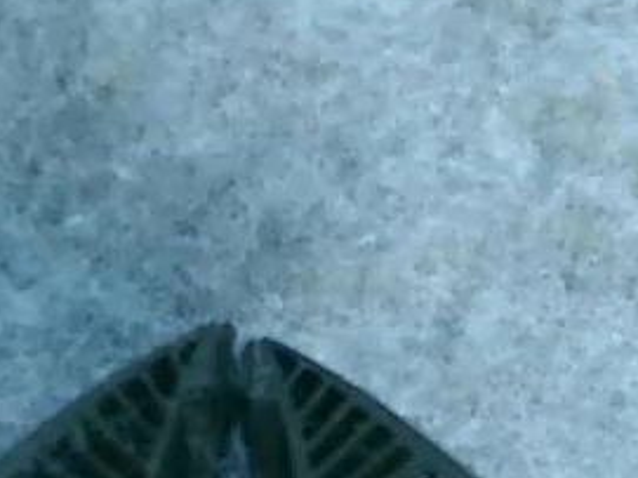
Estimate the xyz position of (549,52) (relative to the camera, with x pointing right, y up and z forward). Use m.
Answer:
(0.030, 0.025, 0.139)

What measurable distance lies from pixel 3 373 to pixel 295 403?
0.132 feet

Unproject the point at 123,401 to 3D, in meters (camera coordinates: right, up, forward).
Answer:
(-0.020, -0.016, 0.110)

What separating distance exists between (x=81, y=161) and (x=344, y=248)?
0.04 meters

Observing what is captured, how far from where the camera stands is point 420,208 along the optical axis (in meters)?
0.14

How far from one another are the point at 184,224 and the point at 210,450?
31 millimetres

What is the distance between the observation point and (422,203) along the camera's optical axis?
0.14m

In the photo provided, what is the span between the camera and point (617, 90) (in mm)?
140

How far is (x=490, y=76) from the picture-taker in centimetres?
13.8

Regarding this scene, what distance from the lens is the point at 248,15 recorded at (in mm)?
135

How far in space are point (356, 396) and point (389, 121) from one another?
4.1cm

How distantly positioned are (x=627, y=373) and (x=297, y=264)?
0.04 metres

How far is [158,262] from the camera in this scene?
0.13m

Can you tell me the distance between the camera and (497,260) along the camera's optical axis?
0.451 ft

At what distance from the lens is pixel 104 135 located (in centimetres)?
13.3

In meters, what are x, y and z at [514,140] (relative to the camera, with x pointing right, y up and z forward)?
(0.026, 0.013, 0.138)

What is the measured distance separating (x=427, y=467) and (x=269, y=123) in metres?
0.05

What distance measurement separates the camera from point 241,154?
13.4 centimetres
